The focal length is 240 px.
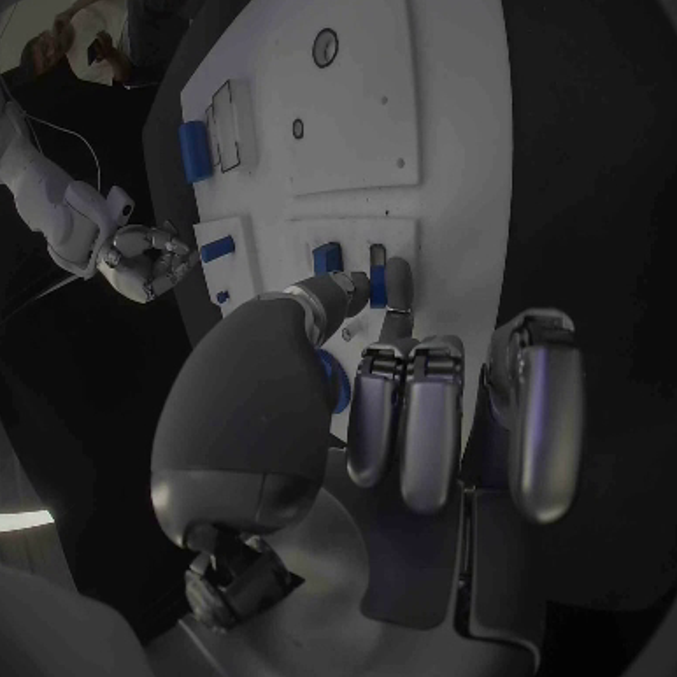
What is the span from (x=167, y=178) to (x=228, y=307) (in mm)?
293

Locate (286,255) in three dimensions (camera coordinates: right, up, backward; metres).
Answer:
(-0.048, 0.061, -0.210)

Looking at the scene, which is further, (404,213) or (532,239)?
(404,213)

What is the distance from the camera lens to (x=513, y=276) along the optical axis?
11.1cm

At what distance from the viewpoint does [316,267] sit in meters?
0.161

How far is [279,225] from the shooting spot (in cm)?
20.5

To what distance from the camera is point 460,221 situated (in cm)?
11.6

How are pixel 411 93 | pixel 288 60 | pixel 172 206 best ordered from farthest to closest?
1. pixel 172 206
2. pixel 288 60
3. pixel 411 93

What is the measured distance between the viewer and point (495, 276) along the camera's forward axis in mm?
115

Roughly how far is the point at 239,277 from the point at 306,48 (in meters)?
0.203

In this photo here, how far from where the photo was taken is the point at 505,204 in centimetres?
9.7

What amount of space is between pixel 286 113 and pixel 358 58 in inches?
2.65

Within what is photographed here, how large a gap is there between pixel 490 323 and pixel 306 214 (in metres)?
0.149

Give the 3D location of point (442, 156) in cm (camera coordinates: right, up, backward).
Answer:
(5.7, 7.8, -10.7)

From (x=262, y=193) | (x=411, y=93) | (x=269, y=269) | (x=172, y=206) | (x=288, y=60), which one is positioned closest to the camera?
(x=411, y=93)

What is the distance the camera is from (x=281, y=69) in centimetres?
13.0

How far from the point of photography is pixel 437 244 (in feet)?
0.425

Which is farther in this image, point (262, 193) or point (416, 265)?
point (262, 193)

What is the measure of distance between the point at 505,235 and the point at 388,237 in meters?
0.069

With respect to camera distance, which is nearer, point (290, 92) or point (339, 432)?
point (290, 92)

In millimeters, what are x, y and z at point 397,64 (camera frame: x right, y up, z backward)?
(31, 116, -91)

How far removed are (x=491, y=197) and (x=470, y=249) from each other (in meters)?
0.027

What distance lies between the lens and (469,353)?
142 millimetres
